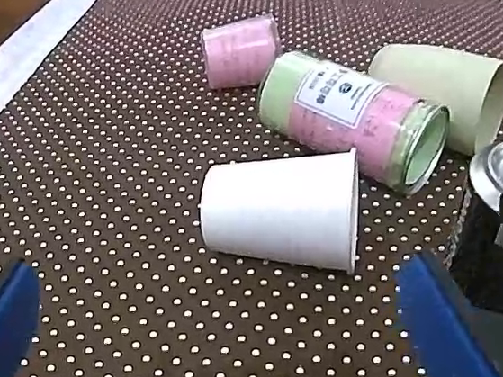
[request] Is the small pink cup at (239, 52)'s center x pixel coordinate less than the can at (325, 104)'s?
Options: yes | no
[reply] yes
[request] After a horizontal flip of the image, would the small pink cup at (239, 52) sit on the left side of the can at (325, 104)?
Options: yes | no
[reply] no
